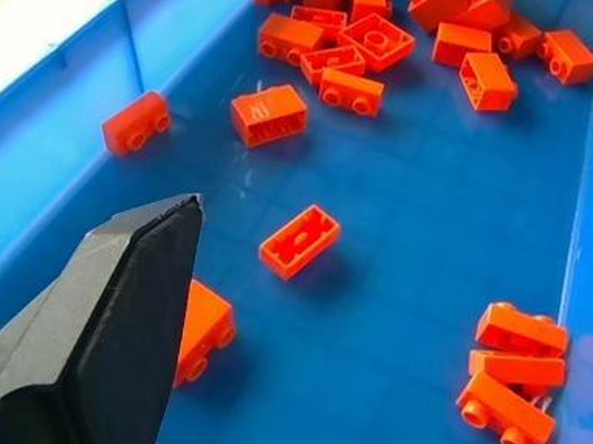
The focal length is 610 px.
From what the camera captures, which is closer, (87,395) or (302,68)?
(87,395)

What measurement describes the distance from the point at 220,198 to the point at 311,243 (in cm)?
4.3

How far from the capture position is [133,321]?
75 millimetres

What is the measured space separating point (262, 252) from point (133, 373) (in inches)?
5.83

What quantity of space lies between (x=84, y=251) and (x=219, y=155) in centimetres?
18.5

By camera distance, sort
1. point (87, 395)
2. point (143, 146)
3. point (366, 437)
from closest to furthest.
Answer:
point (87, 395) → point (366, 437) → point (143, 146)

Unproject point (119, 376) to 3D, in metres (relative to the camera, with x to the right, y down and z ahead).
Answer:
(-0.020, 0.017, 0.072)

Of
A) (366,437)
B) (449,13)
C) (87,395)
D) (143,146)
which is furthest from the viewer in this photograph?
(449,13)

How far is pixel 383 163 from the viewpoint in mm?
267

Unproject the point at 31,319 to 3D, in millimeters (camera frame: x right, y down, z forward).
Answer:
(-28, 10, 69)

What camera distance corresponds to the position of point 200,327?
0.20 meters

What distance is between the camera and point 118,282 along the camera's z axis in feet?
0.24

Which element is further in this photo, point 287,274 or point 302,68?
point 302,68

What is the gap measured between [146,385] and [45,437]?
16mm

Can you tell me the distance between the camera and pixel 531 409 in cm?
18.8

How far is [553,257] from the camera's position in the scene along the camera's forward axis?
0.786 ft

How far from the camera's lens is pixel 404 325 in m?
0.22

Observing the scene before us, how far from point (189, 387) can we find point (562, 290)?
0.14 m

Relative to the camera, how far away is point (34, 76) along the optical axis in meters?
0.21

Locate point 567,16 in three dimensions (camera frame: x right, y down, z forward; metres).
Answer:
(0.155, -0.118, 0.329)

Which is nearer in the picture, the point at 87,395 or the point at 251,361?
the point at 87,395

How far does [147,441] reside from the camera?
0.263ft

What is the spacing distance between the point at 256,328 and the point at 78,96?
0.11m
